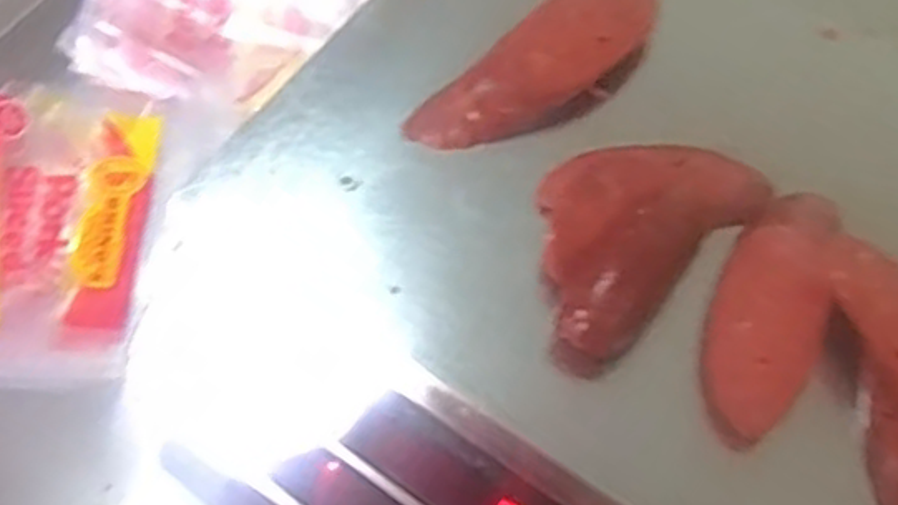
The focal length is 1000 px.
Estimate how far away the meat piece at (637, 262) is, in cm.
39.7
